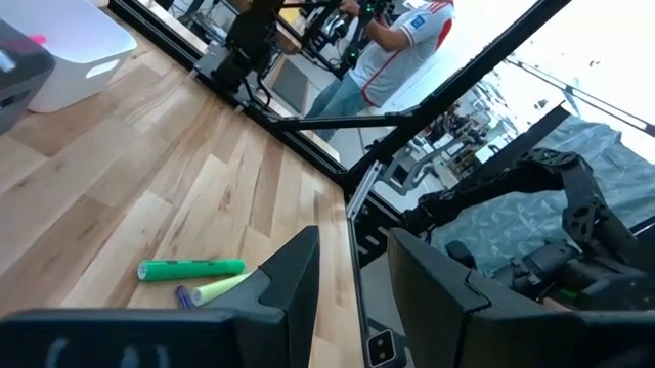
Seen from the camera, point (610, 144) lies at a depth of 2089 millimetres.
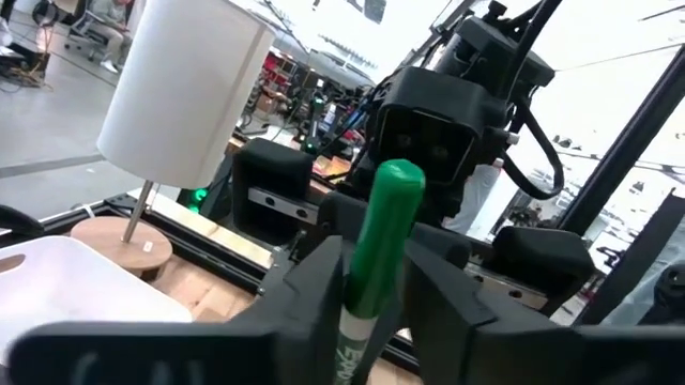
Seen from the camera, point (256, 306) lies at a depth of 62 millimetres.
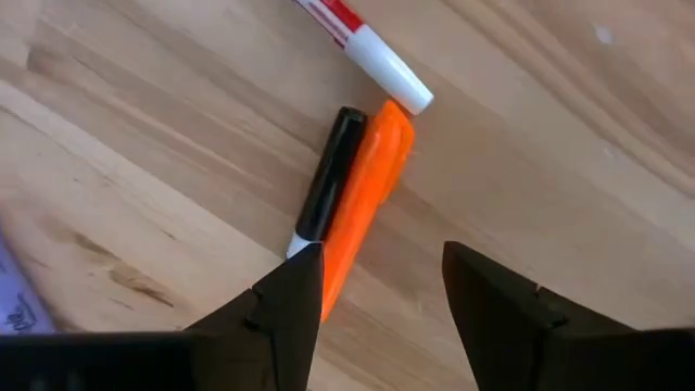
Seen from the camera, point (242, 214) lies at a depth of 139 millimetres.
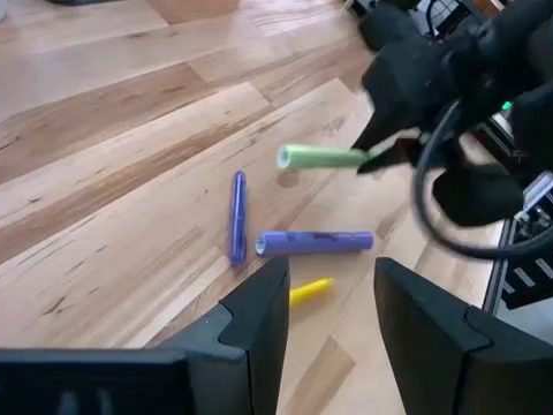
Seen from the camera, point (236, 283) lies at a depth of 284 millimetres.
